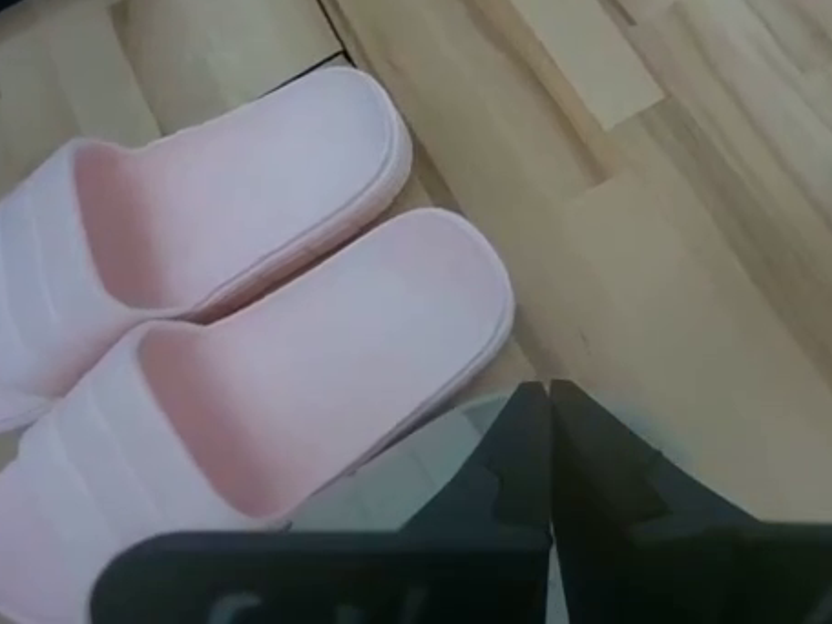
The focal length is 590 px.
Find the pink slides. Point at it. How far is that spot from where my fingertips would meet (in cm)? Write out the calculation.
Where the fingertips would meet: at (549, 401), depth ≈ 10.9 cm
Pink slides: at (207, 296), depth ≈ 25.7 cm
Ahead = object depth − fingertip depth = 25.7 − 10.9 = 14.8 cm
Right of the fingertips ≈ -13.5 cm
Down from the fingertips ≈ -2.0 cm
Straight-line distance = √(ahead² + right² + down²) = √(14.8² + (-13.5)² + (-2.0)²) = 20.1 cm
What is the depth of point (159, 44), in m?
0.388
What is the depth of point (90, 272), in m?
0.228
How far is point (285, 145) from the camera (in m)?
0.270
